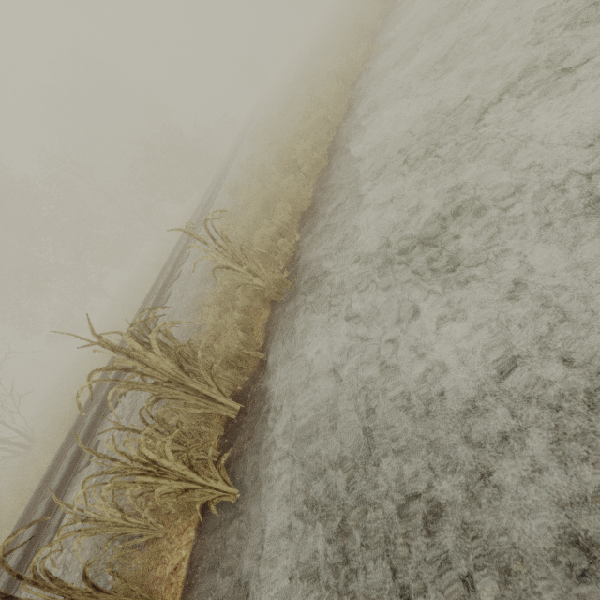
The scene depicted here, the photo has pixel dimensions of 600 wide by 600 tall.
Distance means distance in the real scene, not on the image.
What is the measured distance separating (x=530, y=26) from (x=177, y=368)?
21.2 feet

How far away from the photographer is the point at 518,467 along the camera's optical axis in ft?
5.61

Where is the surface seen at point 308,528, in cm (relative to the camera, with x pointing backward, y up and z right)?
(-238, -181, 7)

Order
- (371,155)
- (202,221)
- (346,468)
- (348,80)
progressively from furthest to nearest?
1. (202,221)
2. (348,80)
3. (371,155)
4. (346,468)

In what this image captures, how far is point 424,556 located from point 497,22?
7162 mm

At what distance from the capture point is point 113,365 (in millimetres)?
3361

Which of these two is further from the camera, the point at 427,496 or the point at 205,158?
the point at 205,158

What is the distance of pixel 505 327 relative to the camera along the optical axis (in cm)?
218

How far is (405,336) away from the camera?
2.75 metres

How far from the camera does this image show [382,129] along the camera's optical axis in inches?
226

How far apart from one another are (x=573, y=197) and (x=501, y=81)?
2.60 meters

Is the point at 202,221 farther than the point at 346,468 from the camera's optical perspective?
Yes

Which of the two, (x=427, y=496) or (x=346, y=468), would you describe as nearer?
(x=427, y=496)

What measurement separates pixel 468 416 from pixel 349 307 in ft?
5.78

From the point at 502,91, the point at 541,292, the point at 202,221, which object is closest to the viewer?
the point at 541,292

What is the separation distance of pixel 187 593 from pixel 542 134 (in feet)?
18.2

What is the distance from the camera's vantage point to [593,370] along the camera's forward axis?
1.71 m

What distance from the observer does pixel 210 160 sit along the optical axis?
25.7 metres

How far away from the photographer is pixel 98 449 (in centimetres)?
485

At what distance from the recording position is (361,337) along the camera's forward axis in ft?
10.3

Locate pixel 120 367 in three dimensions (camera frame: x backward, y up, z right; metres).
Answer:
(-3.08, -0.70, -1.84)

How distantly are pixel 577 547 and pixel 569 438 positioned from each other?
19.2 inches
